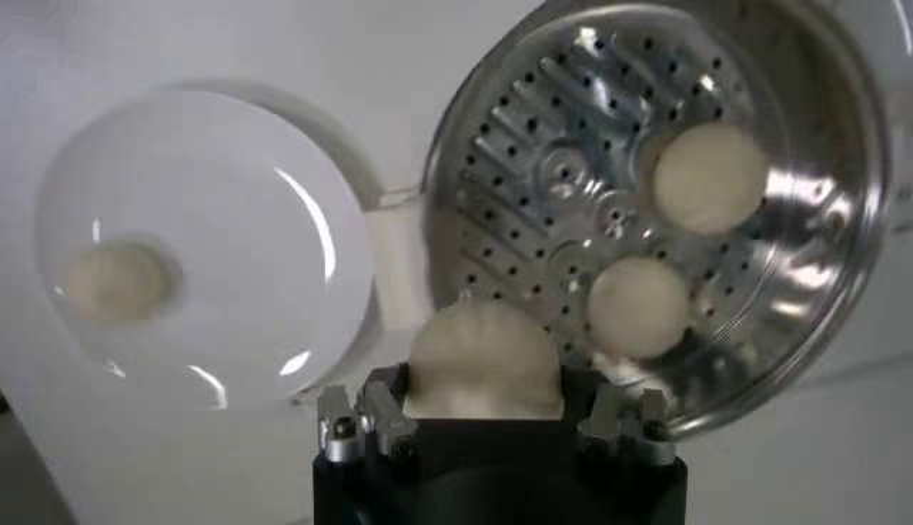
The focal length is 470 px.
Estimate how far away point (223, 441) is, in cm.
52.3
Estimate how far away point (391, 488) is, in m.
0.132
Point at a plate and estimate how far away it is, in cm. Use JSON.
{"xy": [191, 176], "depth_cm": 44.4}
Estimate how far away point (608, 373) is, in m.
0.381
